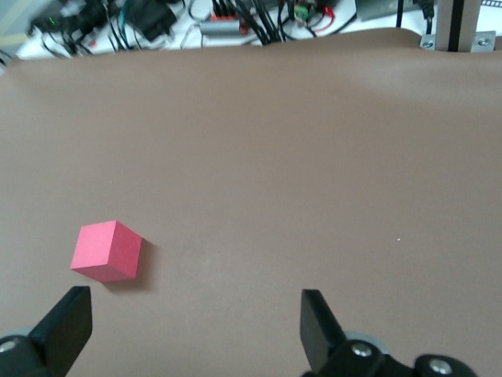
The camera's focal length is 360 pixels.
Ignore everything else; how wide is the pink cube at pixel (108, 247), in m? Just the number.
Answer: 0.08
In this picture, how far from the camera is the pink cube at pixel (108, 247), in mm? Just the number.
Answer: 433
